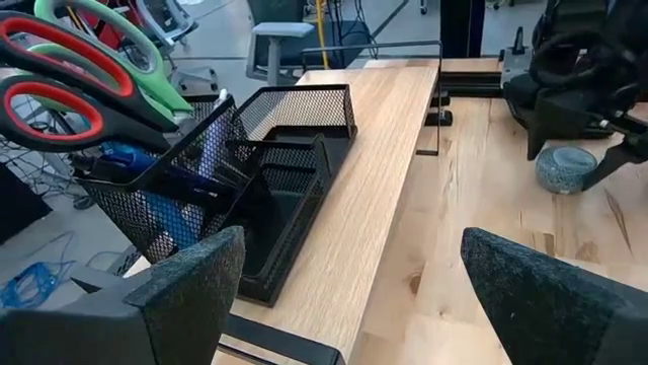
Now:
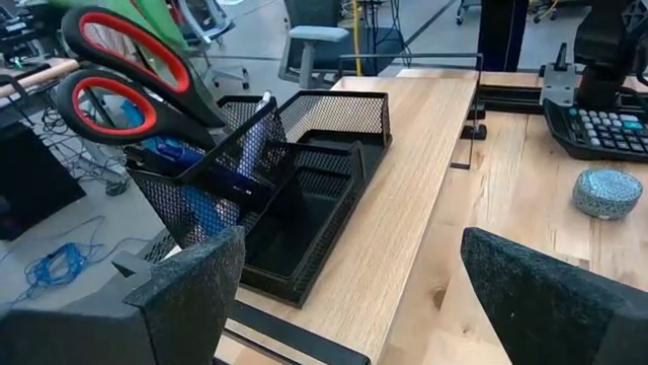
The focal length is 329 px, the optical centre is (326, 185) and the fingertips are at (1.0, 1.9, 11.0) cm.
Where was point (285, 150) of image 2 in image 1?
[247, 148]
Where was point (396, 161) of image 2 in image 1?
[362, 152]
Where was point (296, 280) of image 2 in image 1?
[265, 279]
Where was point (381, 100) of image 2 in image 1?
[342, 92]
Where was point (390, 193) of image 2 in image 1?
[357, 184]
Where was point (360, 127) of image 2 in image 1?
[325, 120]
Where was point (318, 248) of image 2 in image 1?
[287, 245]
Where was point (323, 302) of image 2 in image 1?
[294, 299]
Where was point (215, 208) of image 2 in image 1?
[179, 213]
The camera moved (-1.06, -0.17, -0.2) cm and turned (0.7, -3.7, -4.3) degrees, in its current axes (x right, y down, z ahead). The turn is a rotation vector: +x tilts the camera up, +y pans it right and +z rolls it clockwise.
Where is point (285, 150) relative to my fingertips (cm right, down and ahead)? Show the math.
Same point in image 1: (247, 148)
Lens distortion: small
Corrected for the turn = (247, 148) rotated by (-0.7, 3.7, 4.3) degrees = (272, 148)
Parallax in x = 272 - 285 = -13 px
Pixels from centre = 272 - 326 = -54 px
Depth = (focal length * move right - pixels from centre * move ahead) / parallax = (329 * (-1.06) - (-54) * (-0.2)) / (-13) = (-348.74 - 10.8) / (-13) = -359.54 / (-13) = 27.7 cm
Right of the camera = (x - centre x) * depth / focal length = (285 - 326) * 27.7 / 329 = -3.5 cm
Down from the camera = (y - centre y) * depth / focal length = (150 - 185) * 27.7 / 329 = -2.9 cm
Offset = (right, down, depth) - fingertips = (-3.5, -2.9, 27.7) - (1.0, 1.9, 11.0) = (-4.5, -4.8, 16.7) cm
Would the fingertips close on that exact spot? no
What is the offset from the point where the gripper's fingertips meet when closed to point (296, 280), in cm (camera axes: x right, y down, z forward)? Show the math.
Same point in image 1: (265, 279)
Lens distortion: small
Corrected for the turn = (265, 279) rotated by (-0.7, 3.7, 4.3) degrees = (280, 278)
Parallax in x = 280 - 296 = -16 px
Pixels from centre = 280 - 326 = -46 px
Depth = (focal length * move right - pixels from centre * move ahead) / parallax = (329 * (-1.06) - (-46) * (-0.2)) / (-16) = (-348.74 - 9.2) / (-16) = -357.94 / (-16) = 22.4 cm
Right of the camera = (x - centre x) * depth / focal length = (296 - 326) * 22.4 / 329 = -2.0 cm
Down from the camera = (y - centre y) * depth / focal length = (280 - 185) * 22.4 / 329 = 6.5 cm
Offset = (right, down, depth) - fingertips = (-2.0, 6.5, 22.4) - (1.0, 1.9, 11.0) = (-3.0, 4.6, 11.4) cm
Would the fingertips close on that exact spot? no
